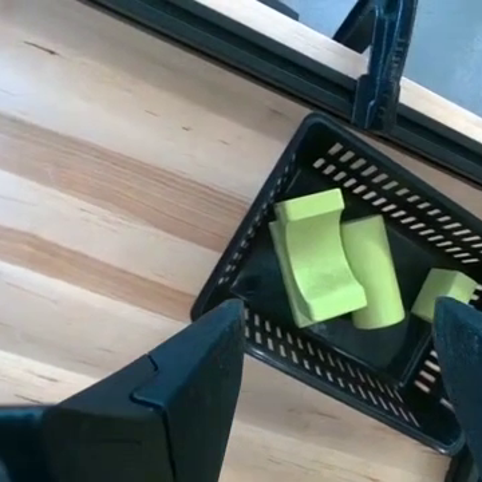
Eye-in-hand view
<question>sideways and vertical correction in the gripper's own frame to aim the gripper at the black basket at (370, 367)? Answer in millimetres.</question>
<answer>right 31 mm; down 109 mm</answer>
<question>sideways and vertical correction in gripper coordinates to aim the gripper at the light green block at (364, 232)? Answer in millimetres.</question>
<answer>right 23 mm; down 22 mm</answer>
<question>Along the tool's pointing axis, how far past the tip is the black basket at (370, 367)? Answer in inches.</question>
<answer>5.0 in</answer>
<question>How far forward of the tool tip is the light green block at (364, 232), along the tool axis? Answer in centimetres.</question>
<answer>12.6 cm</answer>
